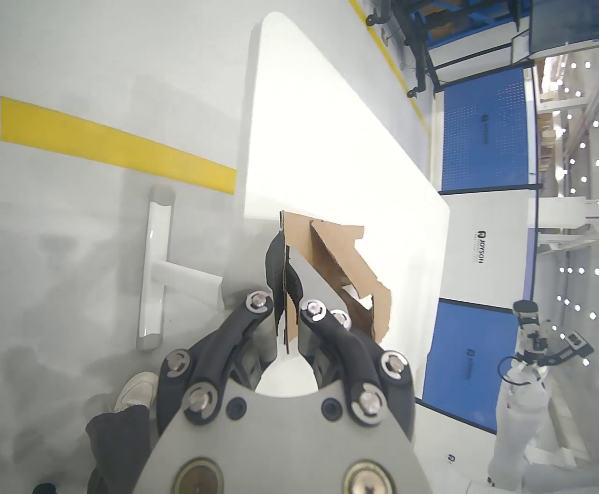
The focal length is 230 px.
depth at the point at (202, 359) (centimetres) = 7
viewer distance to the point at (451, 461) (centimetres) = 270
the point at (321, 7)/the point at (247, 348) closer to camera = point at (247, 348)
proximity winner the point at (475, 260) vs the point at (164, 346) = point at (164, 346)
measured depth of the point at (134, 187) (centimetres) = 61
